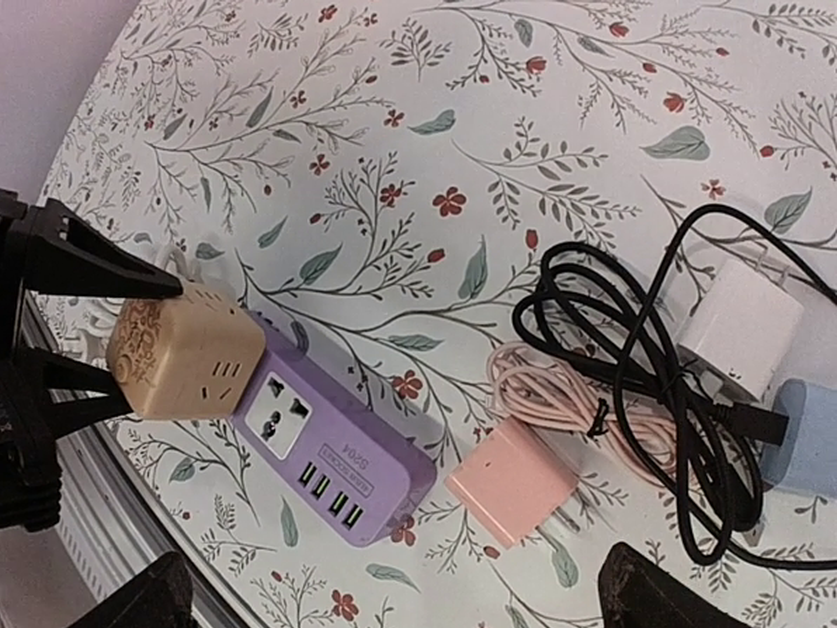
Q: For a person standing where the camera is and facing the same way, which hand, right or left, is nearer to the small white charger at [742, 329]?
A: Right
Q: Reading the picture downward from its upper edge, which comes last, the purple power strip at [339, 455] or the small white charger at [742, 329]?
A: The purple power strip
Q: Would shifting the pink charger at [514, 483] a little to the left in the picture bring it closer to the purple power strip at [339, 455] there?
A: Yes
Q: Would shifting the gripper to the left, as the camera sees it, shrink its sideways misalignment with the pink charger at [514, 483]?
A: No
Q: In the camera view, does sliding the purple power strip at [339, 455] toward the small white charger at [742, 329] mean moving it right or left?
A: Right
